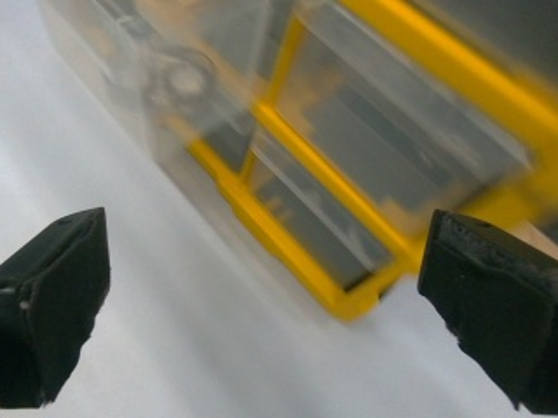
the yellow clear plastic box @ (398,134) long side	10.9 centimetres
